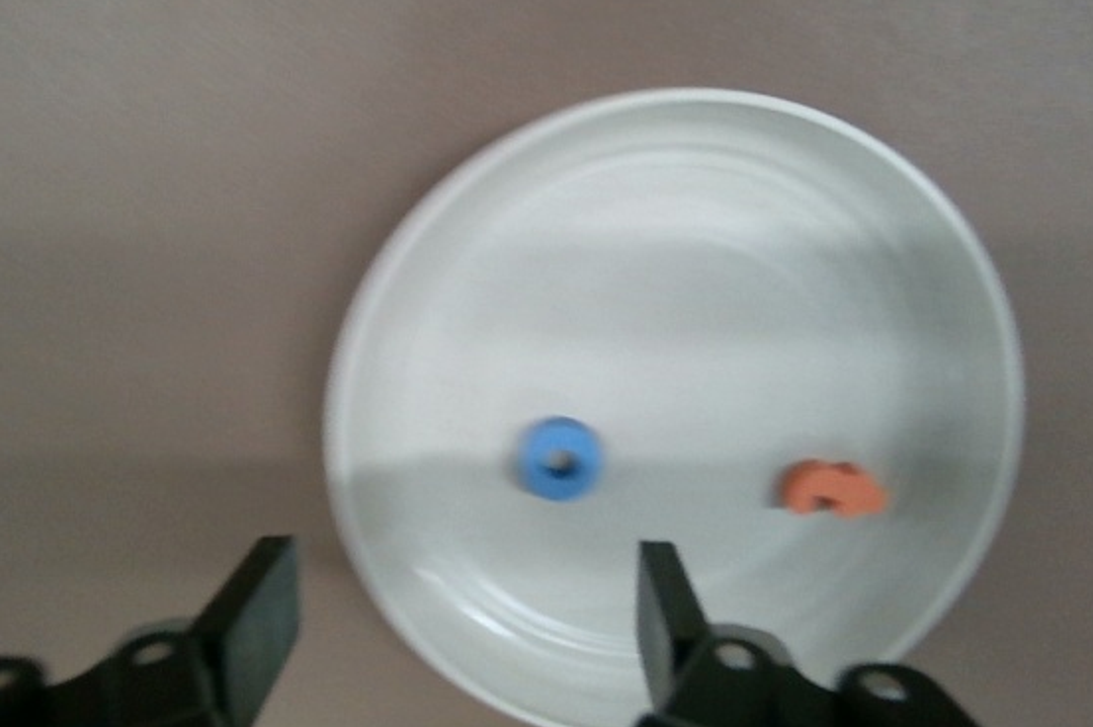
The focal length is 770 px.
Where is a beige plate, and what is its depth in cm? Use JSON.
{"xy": [716, 216], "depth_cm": 22.5}
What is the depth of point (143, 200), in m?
0.223
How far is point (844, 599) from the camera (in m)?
0.244
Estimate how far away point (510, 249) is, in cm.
22.2
